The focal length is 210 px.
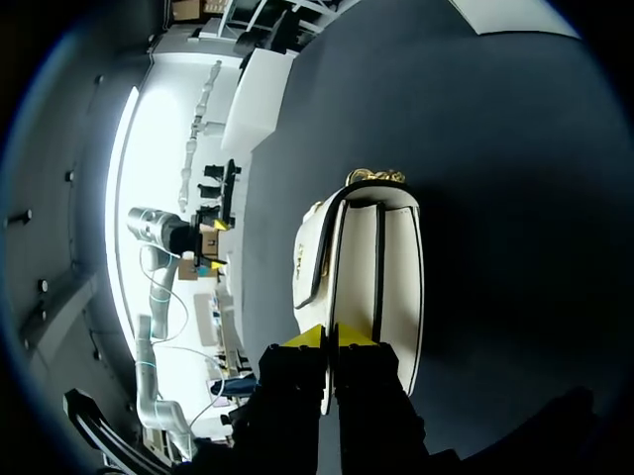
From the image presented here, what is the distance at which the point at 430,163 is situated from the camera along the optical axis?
16.7 cm

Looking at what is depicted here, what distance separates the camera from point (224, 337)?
2455mm

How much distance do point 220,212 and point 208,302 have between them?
189.6 cm

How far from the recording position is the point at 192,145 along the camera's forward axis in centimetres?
162.3

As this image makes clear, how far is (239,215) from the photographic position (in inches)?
37.08

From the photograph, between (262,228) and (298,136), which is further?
(262,228)

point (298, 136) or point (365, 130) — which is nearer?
point (365, 130)

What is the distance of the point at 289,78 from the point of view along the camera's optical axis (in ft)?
1.66

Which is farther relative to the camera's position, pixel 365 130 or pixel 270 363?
pixel 365 130

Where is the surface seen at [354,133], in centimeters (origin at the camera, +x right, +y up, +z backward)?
(3.6, 15.5, -25.7)

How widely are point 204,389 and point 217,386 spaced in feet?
7.35

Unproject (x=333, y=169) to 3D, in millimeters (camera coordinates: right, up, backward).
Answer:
(8, 112, -297)

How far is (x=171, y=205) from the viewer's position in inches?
90.73

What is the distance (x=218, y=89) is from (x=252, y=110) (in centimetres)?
301.9

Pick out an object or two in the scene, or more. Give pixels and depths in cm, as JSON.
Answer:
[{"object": "bag", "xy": [371, 268], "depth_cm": 12.7}]

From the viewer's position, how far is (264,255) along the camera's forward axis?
563 millimetres

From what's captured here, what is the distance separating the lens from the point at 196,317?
2875 millimetres

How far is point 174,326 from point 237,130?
3606mm
